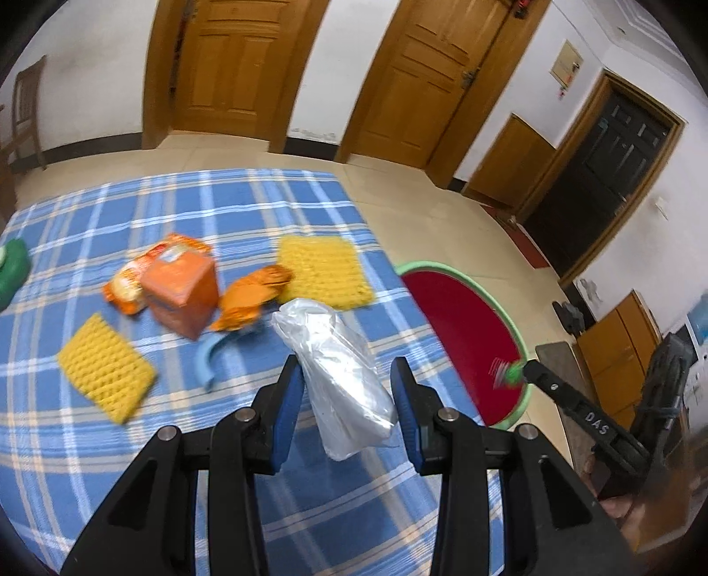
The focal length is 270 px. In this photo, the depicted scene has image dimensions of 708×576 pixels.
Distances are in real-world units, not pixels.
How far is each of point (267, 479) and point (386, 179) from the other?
1.899 m

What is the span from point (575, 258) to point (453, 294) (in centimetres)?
235.1

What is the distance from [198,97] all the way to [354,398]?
2099 millimetres

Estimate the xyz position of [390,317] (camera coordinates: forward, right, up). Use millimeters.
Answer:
(256, 38, -23)

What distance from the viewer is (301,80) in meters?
1.196

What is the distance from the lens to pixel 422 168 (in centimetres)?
217.3

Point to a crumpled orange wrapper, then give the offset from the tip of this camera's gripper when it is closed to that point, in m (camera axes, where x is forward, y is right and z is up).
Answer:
(252, 301), offset (0.033, -0.061, 0.029)

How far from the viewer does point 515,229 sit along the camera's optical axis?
2178 mm

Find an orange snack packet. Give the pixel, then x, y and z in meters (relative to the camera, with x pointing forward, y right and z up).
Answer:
(133,284), at (0.163, -0.171, 0.007)

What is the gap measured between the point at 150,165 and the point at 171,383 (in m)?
1.632

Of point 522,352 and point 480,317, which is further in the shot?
point 480,317

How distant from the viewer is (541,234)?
2.170 m

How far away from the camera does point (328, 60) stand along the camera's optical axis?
1120mm

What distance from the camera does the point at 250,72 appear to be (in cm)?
122.7

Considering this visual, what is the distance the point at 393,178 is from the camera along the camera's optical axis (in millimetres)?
1827

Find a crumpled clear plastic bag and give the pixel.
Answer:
(341, 377)

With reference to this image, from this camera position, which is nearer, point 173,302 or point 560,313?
point 173,302

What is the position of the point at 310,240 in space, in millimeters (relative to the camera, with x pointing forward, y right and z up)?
(260, -39, 51)

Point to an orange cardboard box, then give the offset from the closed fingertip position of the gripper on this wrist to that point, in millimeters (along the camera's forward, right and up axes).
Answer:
[182,295], offset (14, -104, 33)

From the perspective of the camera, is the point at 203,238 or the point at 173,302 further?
the point at 203,238

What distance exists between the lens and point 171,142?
131.9cm
